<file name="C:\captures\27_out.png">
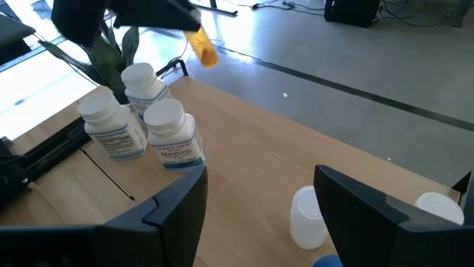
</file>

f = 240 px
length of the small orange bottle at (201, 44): 4.2cm
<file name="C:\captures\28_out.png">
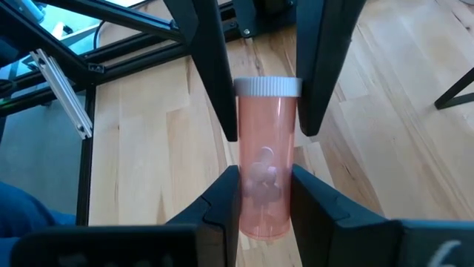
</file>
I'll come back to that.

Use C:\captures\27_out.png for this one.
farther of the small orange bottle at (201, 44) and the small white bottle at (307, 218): the small orange bottle
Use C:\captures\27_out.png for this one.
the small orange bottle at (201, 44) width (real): 2.1cm
